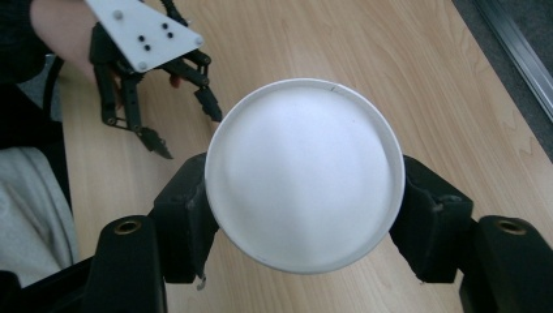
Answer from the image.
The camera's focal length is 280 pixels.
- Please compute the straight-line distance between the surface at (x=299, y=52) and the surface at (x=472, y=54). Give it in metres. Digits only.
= 0.244
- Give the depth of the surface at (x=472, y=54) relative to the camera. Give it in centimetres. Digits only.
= 39.7
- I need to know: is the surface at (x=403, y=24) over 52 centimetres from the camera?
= No.
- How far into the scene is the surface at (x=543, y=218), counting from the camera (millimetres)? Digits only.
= 335
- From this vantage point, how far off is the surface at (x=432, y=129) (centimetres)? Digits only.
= 37.0
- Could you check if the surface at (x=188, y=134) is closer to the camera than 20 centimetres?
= No.
